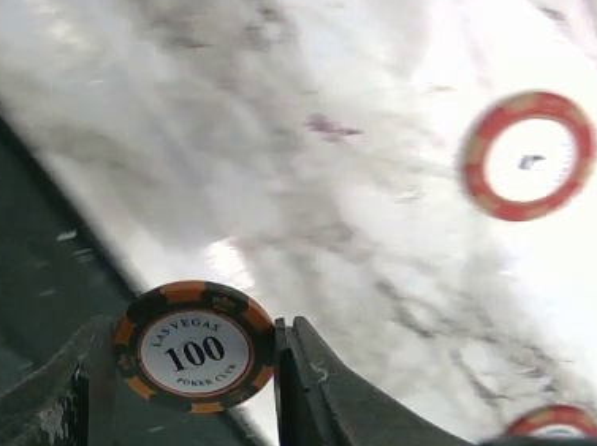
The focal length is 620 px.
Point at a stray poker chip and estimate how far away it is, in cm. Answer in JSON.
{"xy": [192, 342], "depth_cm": 13.9}
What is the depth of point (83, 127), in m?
0.18
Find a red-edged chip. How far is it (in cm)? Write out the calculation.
Location: (531, 152)
Edge pixels: (477, 201), (581, 111)
Size in pixels = √((581 − 477)² + (201 − 111)²) = 138 px
Actual size ≈ 3.9 cm
Distance = focal length × actual size / size in pixels = 620 × 3.9 / 138 = 17.5 cm
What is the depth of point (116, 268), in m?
0.20
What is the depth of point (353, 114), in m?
0.18
